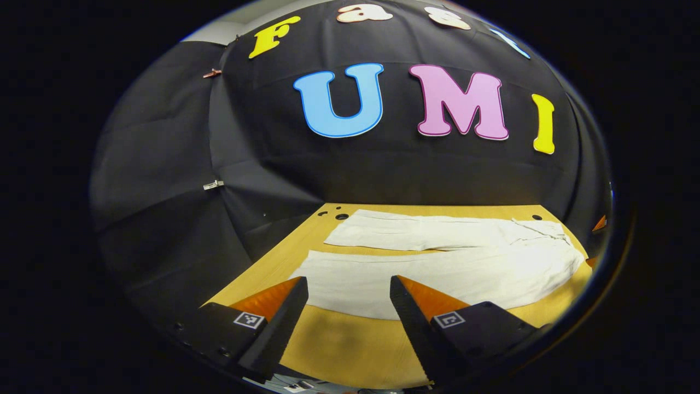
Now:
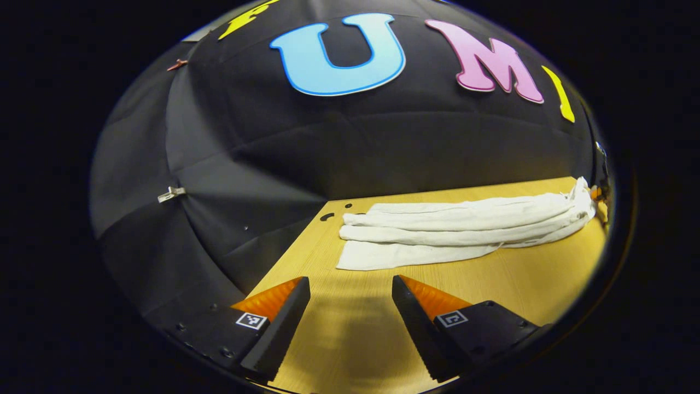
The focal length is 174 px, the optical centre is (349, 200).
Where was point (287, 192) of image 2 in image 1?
[298, 194]
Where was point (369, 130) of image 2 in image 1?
[356, 160]
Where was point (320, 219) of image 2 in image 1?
[317, 214]
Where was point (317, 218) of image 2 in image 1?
[315, 214]
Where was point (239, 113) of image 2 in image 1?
[269, 134]
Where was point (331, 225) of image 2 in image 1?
[324, 220]
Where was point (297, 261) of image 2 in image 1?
[297, 238]
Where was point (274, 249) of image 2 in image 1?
[281, 233]
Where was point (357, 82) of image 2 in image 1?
[349, 129]
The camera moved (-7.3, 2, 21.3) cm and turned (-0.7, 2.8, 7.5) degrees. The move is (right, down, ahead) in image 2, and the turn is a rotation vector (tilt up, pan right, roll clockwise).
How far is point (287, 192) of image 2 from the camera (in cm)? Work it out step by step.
In image 1: (298, 194)
Lens distortion: small
Corrected for the turn = (298, 194) rotated by (0.7, -2.8, -7.5) degrees = (288, 199)
Disparity in y = 199 - 192 = 7 px, too small to triangulate
Estimated depth ≈ 53.5 cm
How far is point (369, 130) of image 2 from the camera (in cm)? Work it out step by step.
In image 1: (356, 160)
Lens distortion: too large to triangulate
Estimated depth ≈ 37.9 cm
